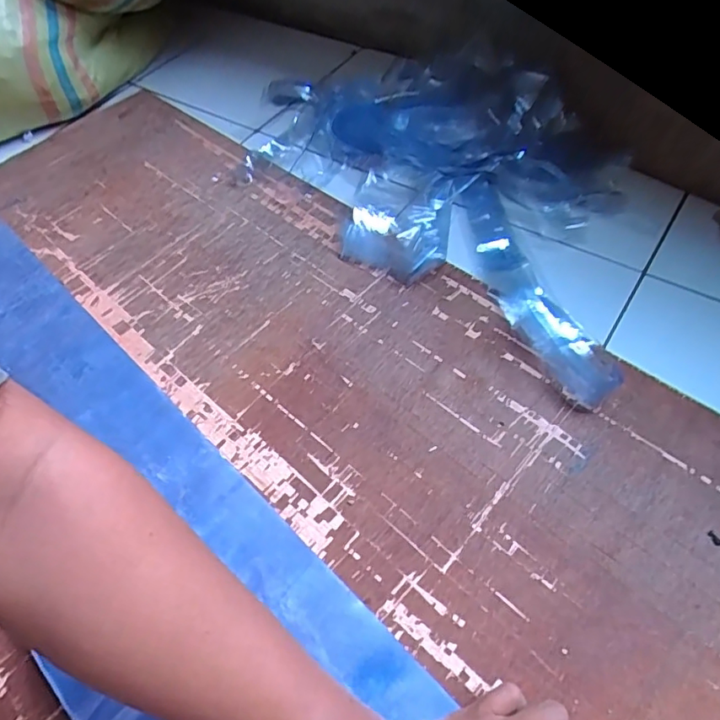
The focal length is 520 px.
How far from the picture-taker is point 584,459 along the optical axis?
1.561 ft

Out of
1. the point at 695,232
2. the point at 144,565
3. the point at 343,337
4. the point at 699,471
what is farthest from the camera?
the point at 695,232

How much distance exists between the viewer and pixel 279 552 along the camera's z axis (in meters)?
0.432

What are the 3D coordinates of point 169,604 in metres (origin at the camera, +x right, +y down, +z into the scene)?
(-0.093, 0.120, 0.257)

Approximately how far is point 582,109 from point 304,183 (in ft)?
1.241

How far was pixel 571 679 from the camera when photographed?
0.381 m

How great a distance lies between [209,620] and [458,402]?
12.49 inches

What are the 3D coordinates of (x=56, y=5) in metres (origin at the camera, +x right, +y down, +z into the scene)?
(-0.486, -0.569, 0.839)

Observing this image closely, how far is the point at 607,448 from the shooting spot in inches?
18.93

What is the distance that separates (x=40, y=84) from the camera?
84.3cm

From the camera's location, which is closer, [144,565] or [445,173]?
[144,565]

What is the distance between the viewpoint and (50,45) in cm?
84.0

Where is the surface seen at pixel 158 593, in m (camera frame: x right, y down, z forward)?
(-0.098, 0.114, 0.255)

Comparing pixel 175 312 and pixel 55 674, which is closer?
pixel 55 674

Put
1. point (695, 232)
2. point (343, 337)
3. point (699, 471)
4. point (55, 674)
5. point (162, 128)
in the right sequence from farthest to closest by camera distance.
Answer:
point (162, 128)
point (695, 232)
point (343, 337)
point (699, 471)
point (55, 674)

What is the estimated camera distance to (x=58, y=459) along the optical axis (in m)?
0.254

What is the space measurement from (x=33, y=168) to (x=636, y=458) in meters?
0.952

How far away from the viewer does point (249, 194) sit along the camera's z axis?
0.738m

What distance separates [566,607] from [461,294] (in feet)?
1.086

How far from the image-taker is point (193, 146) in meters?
0.839

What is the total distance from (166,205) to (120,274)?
142mm

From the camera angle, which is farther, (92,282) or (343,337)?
(92,282)

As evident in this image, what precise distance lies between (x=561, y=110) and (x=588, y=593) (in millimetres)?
601
